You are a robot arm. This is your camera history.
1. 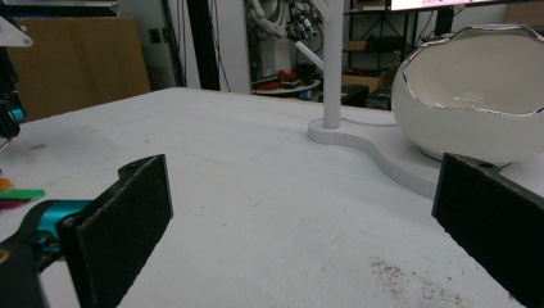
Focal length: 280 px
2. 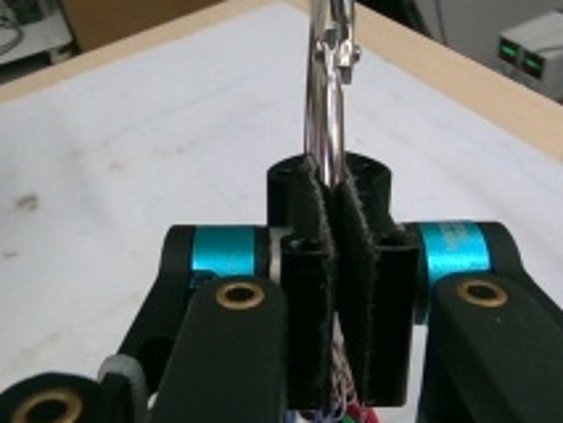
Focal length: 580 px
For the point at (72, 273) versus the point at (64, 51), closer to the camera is the point at (72, 273).
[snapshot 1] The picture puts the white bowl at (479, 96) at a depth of 10.7 in.
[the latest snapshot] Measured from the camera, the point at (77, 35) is 72.7 in away.
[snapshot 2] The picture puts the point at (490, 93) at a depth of 19.7 in.
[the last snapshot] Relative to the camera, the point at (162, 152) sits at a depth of 18.6 in.
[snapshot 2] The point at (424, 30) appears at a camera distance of 60.0 in.
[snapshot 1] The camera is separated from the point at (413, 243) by 6.9 in.
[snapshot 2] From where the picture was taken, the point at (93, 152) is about 19.0 in away.
